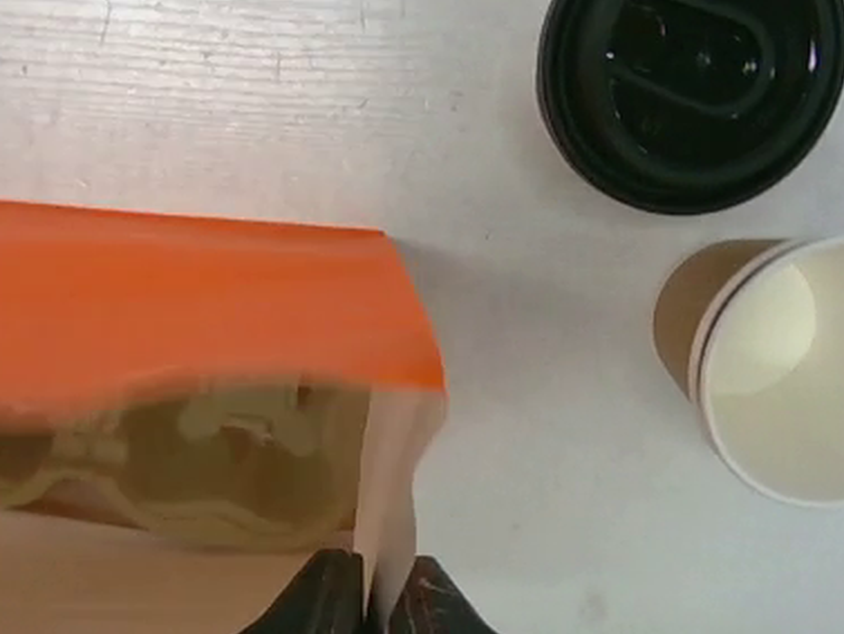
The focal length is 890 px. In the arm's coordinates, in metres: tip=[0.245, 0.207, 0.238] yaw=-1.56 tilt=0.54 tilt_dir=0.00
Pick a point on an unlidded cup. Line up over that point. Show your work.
Unlidded cup: at (822, 359)
Going straight down, the gripper lands at: (359, 274)
Gap right in the picture ≈ 0.183 m
Gap up in the picture ≈ -0.026 m
Picture right, in the arm's axes = (cos(yaw), sin(yaw)) = (cos(-1.56), sin(-1.56)) = (0.011, -1.000)
Picture up, in the arm's axes = (-sin(yaw), cos(yaw)) = (1.000, 0.011)
Move = gap right × picture right + gap up × picture up = 0.183 × (0.011, -1.000) + (-0.026) × (1.000, 0.011) = (-0.024, -0.183) m
New position = tip + move = (0.245, 0.207) + (-0.024, -0.183) = (0.221, 0.024) m
Distance to move = √((-0.024)² + (-0.183)²) = 0.185 m
Lined up before moving (within 0.02 m)? 0.185 ≥ 0.02, so no
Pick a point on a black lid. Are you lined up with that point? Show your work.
Black lid: at (695, 30)
Going straight down, the gripper lands at: (359, 274)
Gap right in the picture ≈ 0.094 m
Gap up in the picture ≈ 0.088 m
Picture right, in the arm's axes = (cos(yaw), sin(yaw)) = (cos(-1.56), sin(-1.56)) = (0.011, -1.000)
Picture up, in the arm's axes = (-sin(yaw), cos(yaw)) = (1.000, 0.011)
Move = gap right × picture right + gap up × picture up = 0.094 × (0.011, -1.000) + 0.088 × (1.000, 0.011) = (0.089, -0.093) m
New position = tip + move = (0.245, 0.207) + (0.089, -0.093) = (0.334, 0.114) m
Distance to move = √(0.089² + (-0.093)²) = 0.129 m
Lined up (within 0.02 m)? 0.129 ≥ 0.02, so no
